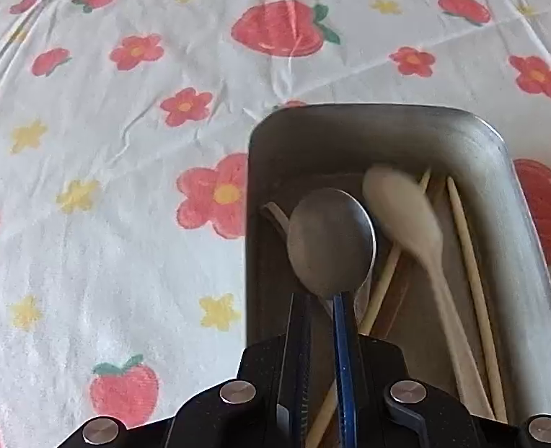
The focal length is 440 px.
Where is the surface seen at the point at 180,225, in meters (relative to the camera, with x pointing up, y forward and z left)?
(-0.001, 0.233, 0.051)

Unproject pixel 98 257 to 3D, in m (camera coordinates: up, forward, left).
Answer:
(-0.019, 0.224, 0.095)

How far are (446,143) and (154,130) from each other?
174 mm

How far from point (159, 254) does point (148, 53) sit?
0.171 m

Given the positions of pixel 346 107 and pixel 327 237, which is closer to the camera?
pixel 327 237

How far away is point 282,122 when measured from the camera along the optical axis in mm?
202

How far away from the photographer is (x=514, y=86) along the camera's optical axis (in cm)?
28.7

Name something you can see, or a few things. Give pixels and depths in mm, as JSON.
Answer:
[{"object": "metal tray", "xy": [533, 268], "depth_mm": 163}, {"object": "white spoon", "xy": [407, 217], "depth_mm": 213}, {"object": "metal spoon", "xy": [331, 242], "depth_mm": 132}]

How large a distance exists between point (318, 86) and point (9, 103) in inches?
9.28

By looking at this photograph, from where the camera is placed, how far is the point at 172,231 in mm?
231

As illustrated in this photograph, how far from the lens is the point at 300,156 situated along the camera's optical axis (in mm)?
225

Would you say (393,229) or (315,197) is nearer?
(315,197)

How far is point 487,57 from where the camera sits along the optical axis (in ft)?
1.001

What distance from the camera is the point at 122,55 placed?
31.0 centimetres

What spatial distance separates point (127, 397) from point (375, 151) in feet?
0.570

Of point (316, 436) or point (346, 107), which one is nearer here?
point (316, 436)

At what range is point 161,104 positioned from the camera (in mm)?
280

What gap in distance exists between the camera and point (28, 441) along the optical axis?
0.568ft
